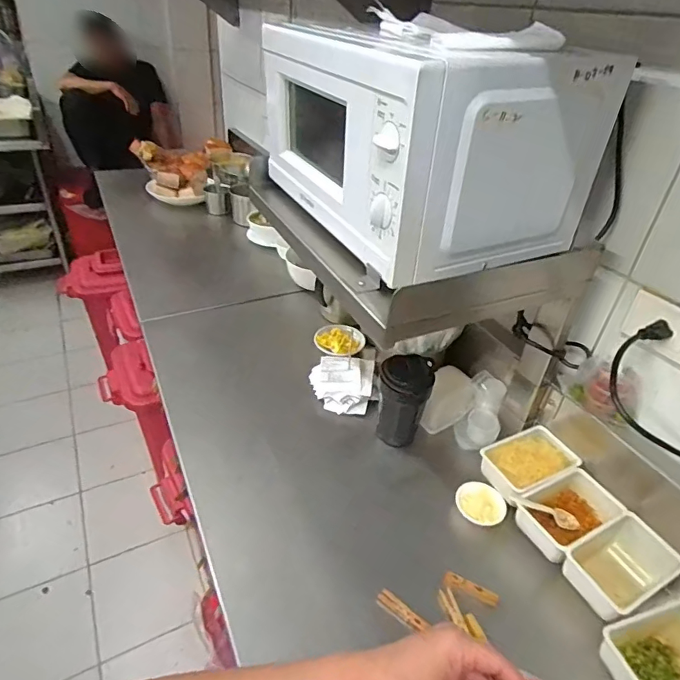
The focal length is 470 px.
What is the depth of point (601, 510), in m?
0.66
